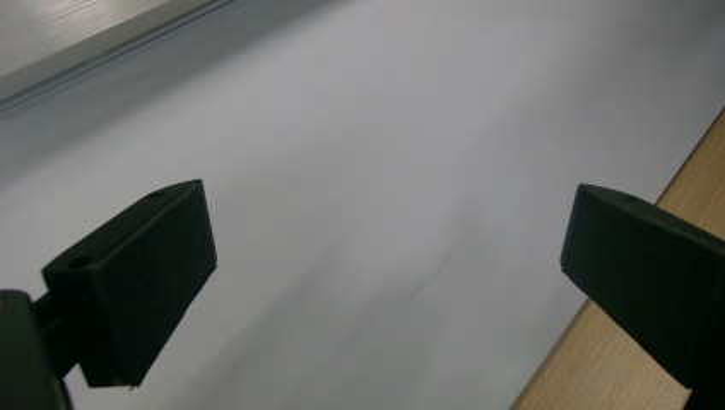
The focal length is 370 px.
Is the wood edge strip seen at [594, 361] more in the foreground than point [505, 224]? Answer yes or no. Yes
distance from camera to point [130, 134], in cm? Roughly 16.5 cm
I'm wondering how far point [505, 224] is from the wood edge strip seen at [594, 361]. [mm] Roughly 54 mm
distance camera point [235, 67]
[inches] Roughly 7.5 in
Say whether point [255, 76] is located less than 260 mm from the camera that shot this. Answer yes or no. Yes
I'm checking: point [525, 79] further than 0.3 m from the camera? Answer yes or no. No
